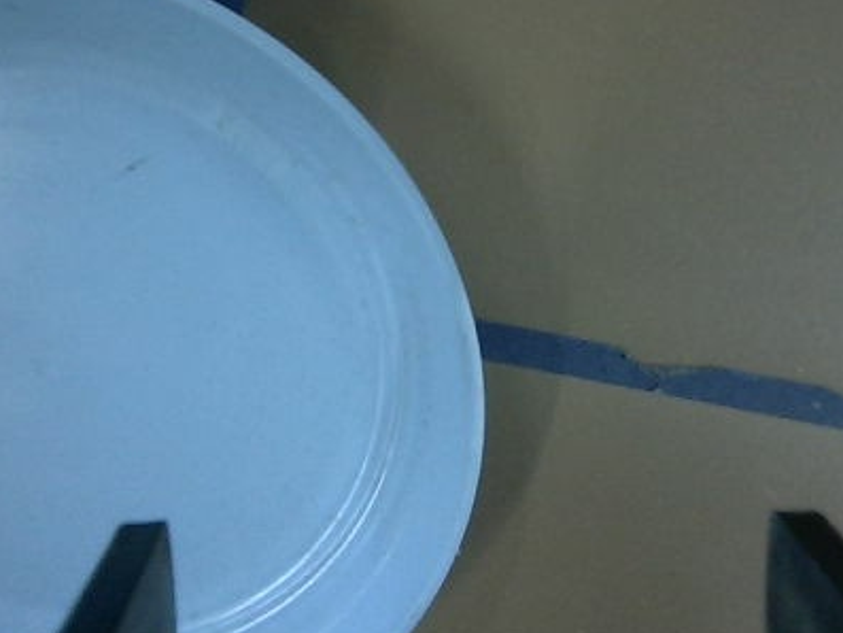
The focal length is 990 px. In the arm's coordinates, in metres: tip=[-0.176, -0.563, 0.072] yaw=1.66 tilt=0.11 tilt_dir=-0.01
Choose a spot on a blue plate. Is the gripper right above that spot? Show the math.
Blue plate: pixel (73, 268)
Going straight down, the gripper lands at: (449, 401)
Offset right in the picture: about -0.083 m
Offset up in the picture: about 0.026 m
Picture right, in the arm's axes = (cos(yaw), sin(yaw)) = (cos(1.66), sin(1.66)) = (-0.089, 0.996)
Picture up, in the arm's axes = (-sin(yaw), cos(yaw)) = (-0.996, -0.089)
Move = offset right * picture right + offset up * picture up = -0.083 * (-0.089, 0.996) + 0.026 * (-0.996, -0.089) = (-0.019, -0.085) m
Target = tip + move = (-0.176, -0.563) + (-0.019, -0.085) = (-0.195, -0.648) m
Length of the move = sqrt((-0.019)^2 + (-0.085)^2) = 0.087 m
Lined up (within 0.02 m)? 0.087 >= 0.02, so no
